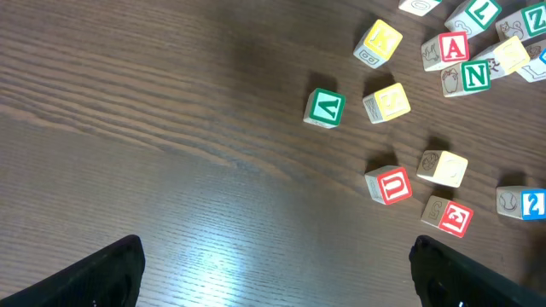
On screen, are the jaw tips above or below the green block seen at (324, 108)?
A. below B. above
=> A.
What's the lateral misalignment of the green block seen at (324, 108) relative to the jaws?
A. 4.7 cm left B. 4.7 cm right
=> B.
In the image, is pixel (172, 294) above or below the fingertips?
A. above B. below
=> B.
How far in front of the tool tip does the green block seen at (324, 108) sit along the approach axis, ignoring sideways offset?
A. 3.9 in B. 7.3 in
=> B.
